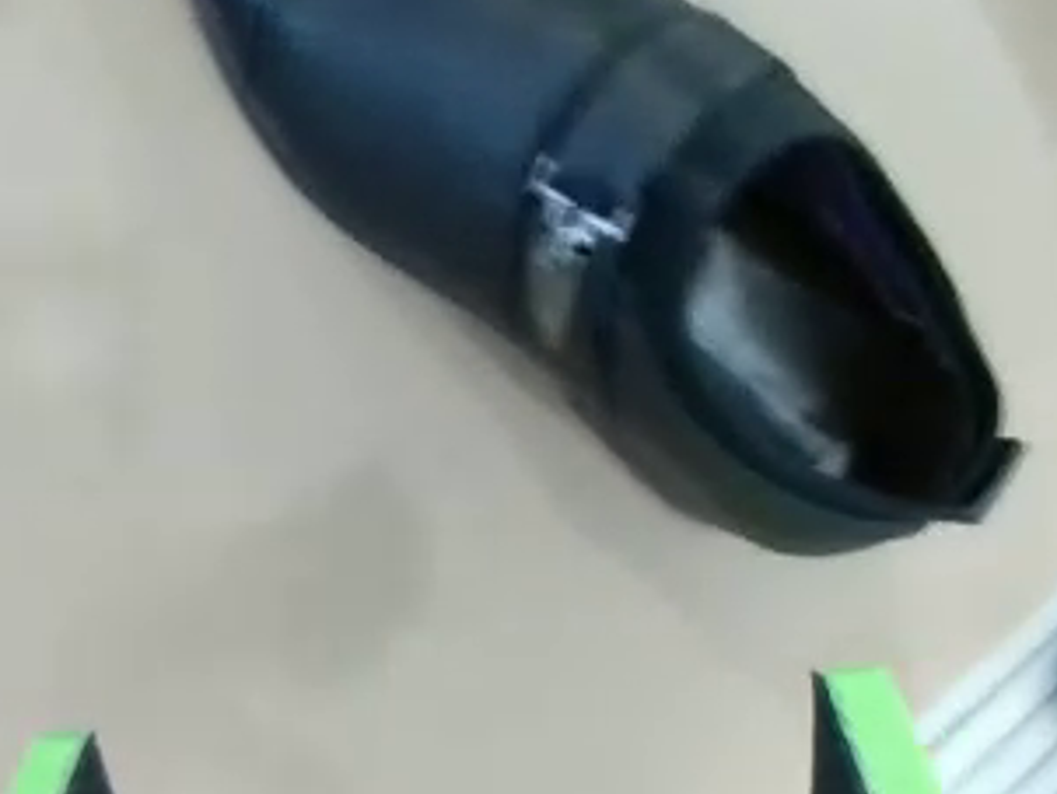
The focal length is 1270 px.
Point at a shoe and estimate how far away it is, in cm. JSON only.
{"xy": [474, 82], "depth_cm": 27.2}
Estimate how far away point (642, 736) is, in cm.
35.8
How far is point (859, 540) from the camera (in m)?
0.30
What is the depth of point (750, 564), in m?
0.37
